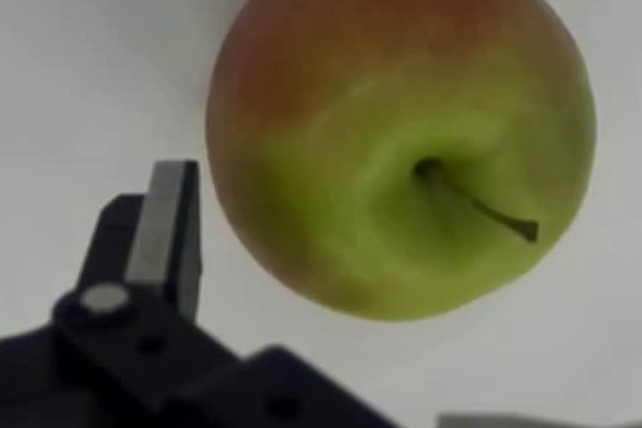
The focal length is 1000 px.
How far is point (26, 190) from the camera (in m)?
0.209
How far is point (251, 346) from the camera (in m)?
0.232
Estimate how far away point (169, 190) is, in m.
0.149
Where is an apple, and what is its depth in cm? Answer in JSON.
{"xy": [393, 119], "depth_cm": 14.7}
